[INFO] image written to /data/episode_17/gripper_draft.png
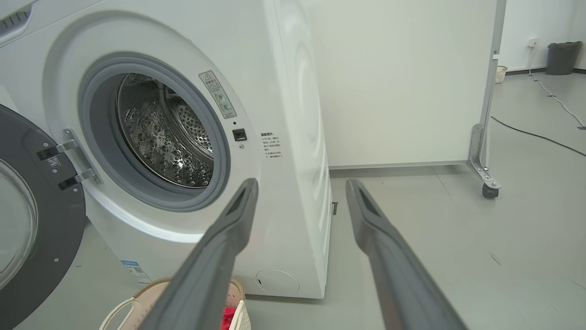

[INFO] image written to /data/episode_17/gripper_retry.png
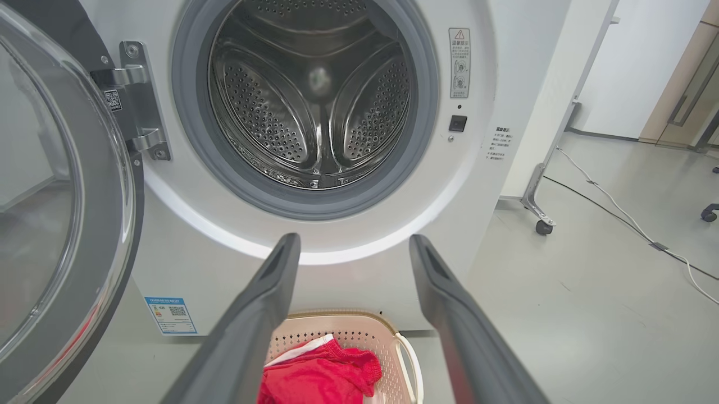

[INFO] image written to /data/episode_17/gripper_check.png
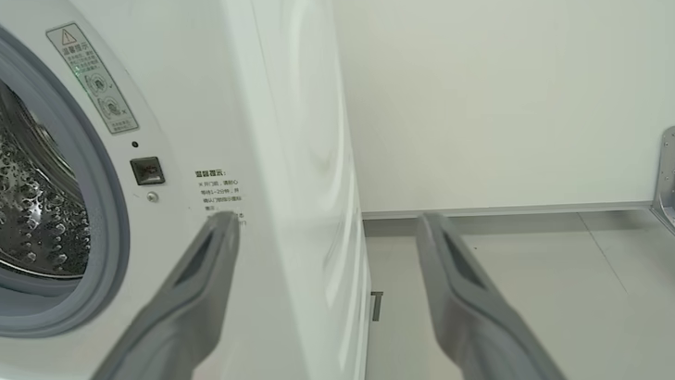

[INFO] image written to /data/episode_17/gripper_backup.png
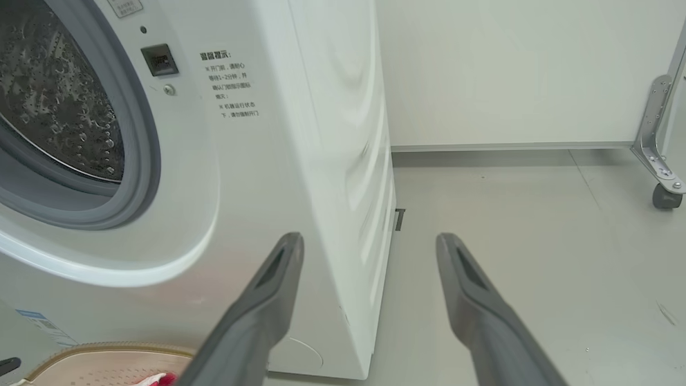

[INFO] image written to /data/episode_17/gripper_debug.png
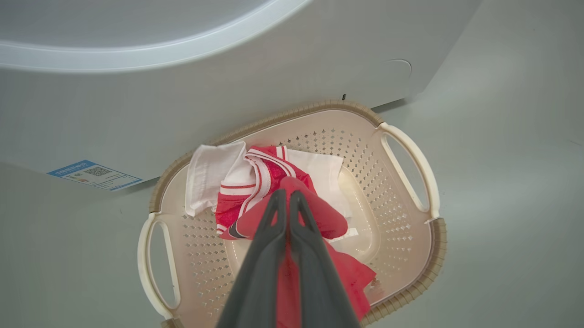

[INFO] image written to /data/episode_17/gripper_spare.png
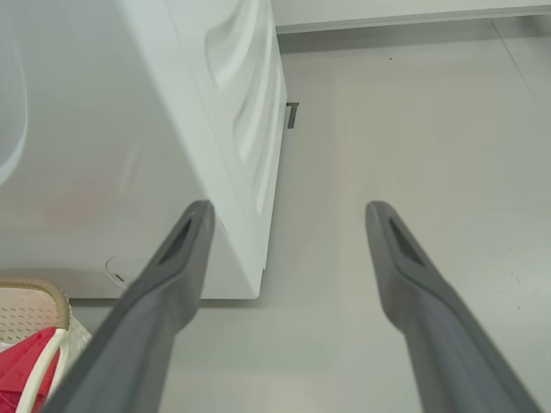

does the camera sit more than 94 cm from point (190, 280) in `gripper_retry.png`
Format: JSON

{"value": false}

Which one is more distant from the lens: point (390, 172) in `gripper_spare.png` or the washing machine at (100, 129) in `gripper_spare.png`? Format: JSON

{"value": "point (390, 172) in `gripper_spare.png`"}

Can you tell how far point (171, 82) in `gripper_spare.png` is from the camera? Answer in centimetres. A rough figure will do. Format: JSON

{"value_cm": 27}

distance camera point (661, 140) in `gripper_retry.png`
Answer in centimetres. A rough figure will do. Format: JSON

{"value_cm": 270}

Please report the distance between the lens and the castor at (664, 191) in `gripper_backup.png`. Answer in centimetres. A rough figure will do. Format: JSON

{"value_cm": 67}

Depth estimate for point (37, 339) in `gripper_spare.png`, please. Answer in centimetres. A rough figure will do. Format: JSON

{"value_cm": 43}

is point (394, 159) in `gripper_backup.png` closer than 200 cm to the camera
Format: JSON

{"value": true}

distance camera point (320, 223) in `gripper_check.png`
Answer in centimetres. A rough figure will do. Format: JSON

{"value_cm": 46}

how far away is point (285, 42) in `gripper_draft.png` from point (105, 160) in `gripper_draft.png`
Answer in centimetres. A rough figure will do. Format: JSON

{"value_cm": 46}

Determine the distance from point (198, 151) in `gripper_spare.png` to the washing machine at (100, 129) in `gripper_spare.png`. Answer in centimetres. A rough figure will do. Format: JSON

{"value_cm": 7}

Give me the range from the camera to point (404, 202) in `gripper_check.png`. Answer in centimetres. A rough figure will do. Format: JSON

{"value_cm": 99}

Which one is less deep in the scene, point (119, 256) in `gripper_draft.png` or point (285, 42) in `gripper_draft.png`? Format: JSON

{"value": "point (285, 42) in `gripper_draft.png`"}

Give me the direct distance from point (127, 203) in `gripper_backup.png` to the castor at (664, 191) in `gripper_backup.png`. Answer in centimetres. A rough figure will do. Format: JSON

{"value_cm": 94}

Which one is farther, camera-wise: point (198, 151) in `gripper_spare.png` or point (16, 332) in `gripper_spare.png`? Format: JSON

{"value": "point (16, 332) in `gripper_spare.png`"}

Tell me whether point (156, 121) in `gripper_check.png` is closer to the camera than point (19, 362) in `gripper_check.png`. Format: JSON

{"value": true}

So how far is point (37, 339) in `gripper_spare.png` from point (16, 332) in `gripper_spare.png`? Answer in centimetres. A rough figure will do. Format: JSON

{"value_cm": 6}

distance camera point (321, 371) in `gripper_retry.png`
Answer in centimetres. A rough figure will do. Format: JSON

{"value_cm": 41}

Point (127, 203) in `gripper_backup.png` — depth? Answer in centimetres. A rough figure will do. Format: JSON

{"value_cm": 35}

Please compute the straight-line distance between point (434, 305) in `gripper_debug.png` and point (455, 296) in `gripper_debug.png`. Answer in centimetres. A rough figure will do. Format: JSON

{"value_cm": 4}

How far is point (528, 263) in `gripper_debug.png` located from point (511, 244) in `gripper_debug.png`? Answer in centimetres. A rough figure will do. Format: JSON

{"value_cm": 4}

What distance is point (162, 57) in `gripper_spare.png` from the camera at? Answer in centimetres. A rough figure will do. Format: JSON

{"value_cm": 26}

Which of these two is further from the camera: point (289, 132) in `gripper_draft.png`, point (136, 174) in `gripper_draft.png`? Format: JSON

{"value": "point (136, 174) in `gripper_draft.png`"}

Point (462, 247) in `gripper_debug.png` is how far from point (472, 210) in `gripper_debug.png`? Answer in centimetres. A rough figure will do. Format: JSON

{"value_cm": 6}

